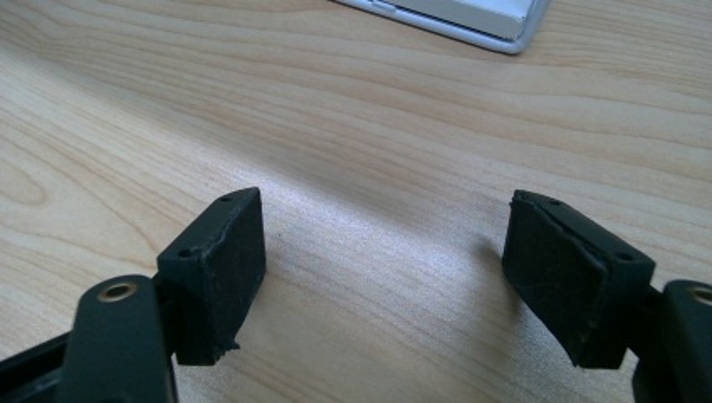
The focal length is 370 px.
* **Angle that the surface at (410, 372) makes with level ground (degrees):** 0°
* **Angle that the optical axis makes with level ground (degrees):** 62°
